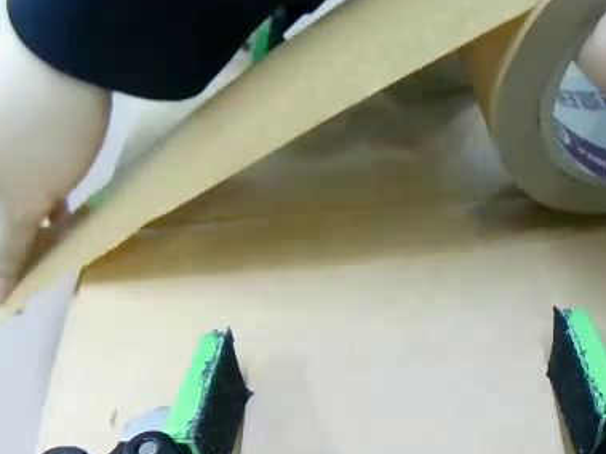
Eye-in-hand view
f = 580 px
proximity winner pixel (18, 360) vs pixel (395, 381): Pixel (395, 381).
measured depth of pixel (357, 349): 6.3 inches.
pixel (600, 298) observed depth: 5.8 inches.
